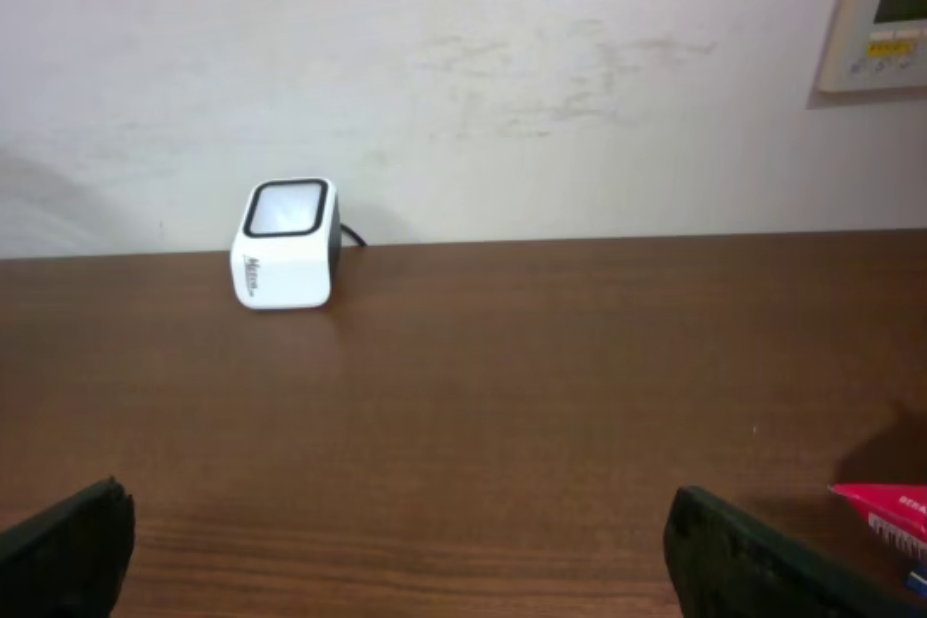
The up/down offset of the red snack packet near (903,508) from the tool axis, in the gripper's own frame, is 10cm down.
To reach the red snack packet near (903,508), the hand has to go right.
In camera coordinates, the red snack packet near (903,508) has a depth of 23cm.
